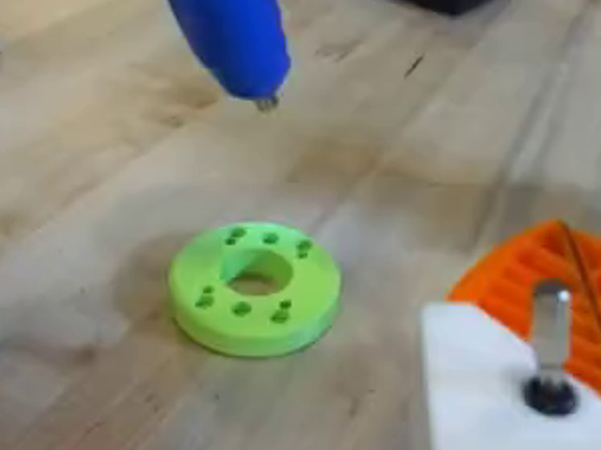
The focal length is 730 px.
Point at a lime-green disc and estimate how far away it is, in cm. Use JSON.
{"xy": [256, 278], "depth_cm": 40.9}
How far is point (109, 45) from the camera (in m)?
0.613
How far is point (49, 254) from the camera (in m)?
0.402
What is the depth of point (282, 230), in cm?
41.7
